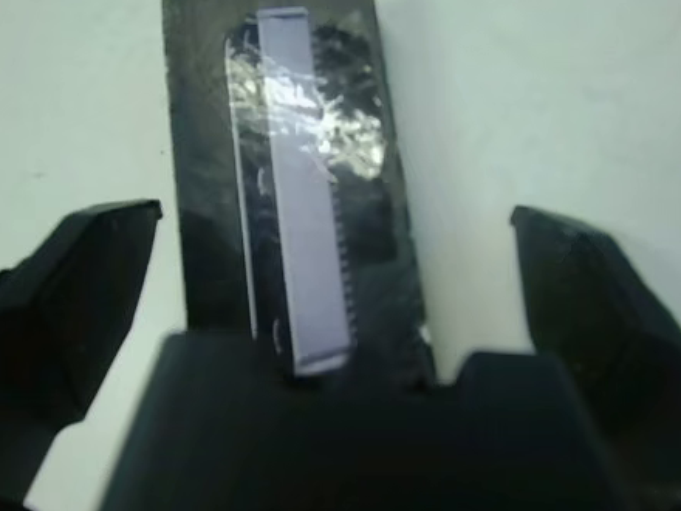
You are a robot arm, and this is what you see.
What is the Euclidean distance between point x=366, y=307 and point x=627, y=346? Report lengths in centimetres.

4.7

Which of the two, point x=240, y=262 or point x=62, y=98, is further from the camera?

point x=62, y=98

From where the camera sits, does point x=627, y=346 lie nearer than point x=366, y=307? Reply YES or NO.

YES

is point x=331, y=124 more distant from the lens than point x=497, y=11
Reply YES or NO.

NO

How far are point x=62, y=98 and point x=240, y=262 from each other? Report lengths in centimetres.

10.6

